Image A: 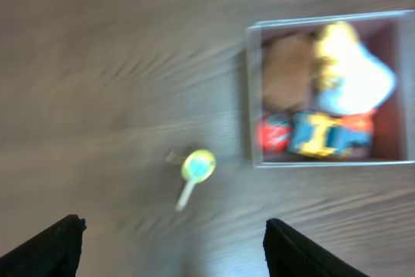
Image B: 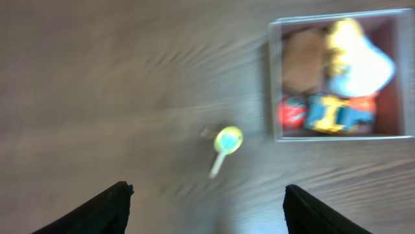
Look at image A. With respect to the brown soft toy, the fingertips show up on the left side of the frame.
